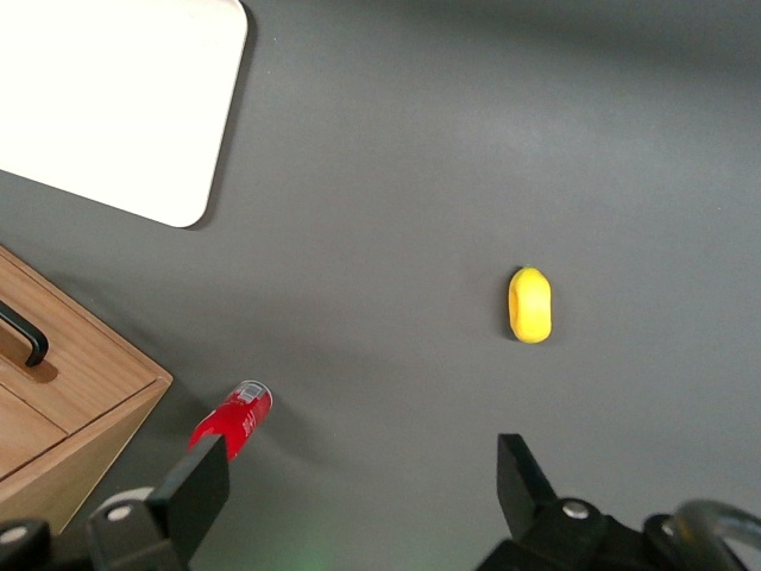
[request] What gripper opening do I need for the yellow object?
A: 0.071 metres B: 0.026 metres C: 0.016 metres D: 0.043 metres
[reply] D
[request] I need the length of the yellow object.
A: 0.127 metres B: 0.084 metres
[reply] B
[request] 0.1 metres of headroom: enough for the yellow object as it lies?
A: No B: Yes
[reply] B
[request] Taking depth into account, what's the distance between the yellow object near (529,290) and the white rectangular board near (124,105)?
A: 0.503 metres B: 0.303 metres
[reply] A
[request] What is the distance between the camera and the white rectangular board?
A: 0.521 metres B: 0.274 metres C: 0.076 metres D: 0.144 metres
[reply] A
